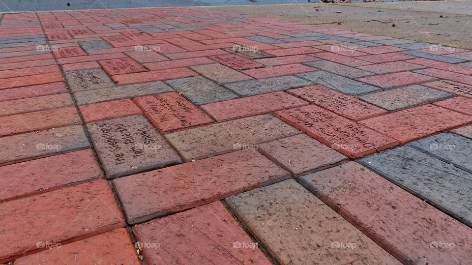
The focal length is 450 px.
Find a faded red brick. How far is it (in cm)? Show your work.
Pixel: (194, 184)
Edge pixels: (120, 200), (281, 167)
Span in the image = √((281 - 120)² + (200 - 167)²) = 164 px
True span ≈ 18.4 cm
Distance from the camera = focal length · true span / span in the image = 450 · 18.4 / 164 = 50.5 cm
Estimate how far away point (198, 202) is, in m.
0.472
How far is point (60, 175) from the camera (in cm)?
50.9
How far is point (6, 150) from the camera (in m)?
0.560
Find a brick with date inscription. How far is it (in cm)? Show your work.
Pixel: (337, 131)
Edge pixels: (276, 112), (394, 146)
Span in the image = √((394 - 276)² + (146 - 112)²) = 123 px
True span ≈ 16.9 cm
Distance from the camera = focal length · true span / span in the image = 450 · 16.9 / 123 = 61.8 cm
